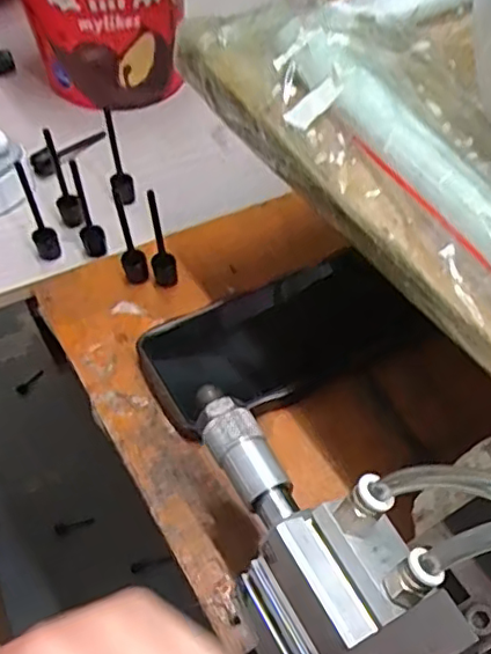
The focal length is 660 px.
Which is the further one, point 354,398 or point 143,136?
point 143,136

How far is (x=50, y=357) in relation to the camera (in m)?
1.315

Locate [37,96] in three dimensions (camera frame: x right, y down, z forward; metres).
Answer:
(-0.160, -0.170, 0.604)

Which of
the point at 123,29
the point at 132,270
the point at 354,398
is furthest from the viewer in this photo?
the point at 123,29

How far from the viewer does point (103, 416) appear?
0.380 meters

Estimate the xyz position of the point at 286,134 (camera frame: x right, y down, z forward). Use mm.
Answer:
(19, -77, 310)

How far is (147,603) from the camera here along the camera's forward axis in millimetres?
169

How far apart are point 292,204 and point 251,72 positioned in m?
0.152

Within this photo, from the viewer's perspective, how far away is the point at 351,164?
0.290m

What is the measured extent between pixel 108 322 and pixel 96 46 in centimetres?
21.4

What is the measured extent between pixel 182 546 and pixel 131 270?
18.8 cm

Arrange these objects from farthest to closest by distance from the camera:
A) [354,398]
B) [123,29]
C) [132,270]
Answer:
[123,29], [132,270], [354,398]

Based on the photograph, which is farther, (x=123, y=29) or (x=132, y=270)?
(x=123, y=29)

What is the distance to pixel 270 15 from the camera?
0.360m

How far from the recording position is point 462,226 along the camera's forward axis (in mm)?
247

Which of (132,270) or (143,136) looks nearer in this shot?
(132,270)

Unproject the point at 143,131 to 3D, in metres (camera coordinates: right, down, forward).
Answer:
(-0.072, -0.135, 0.551)

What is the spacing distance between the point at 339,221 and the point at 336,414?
129 mm

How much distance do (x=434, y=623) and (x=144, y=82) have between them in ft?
1.553

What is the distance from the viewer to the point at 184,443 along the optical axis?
362mm

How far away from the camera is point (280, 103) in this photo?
0.315 m

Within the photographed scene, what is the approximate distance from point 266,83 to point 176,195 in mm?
199

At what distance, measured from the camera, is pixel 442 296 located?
0.242 meters
